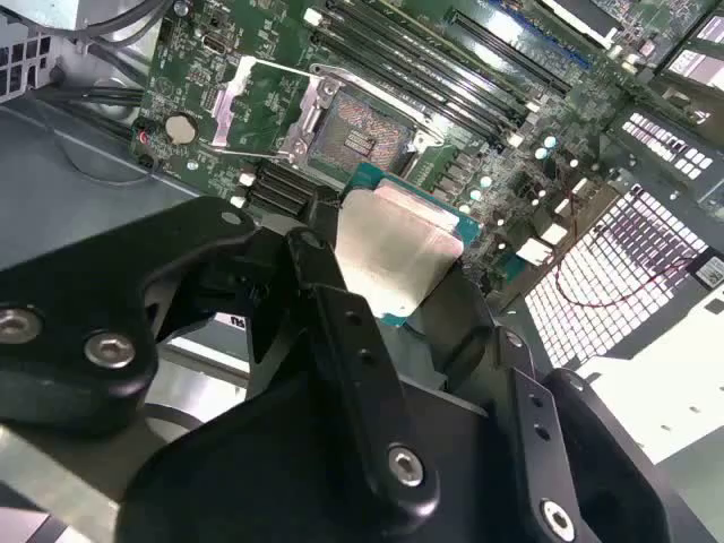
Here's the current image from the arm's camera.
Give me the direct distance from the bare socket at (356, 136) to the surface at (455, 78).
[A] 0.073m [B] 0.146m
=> A
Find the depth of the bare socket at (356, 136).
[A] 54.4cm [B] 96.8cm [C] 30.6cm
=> C
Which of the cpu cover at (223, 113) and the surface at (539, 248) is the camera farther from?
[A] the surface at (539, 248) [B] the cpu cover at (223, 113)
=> A
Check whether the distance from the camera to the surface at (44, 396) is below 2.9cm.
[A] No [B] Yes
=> A
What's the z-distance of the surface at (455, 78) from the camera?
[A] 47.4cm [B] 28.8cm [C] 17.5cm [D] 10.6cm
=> B
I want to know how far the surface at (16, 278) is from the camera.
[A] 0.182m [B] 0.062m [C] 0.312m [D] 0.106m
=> B
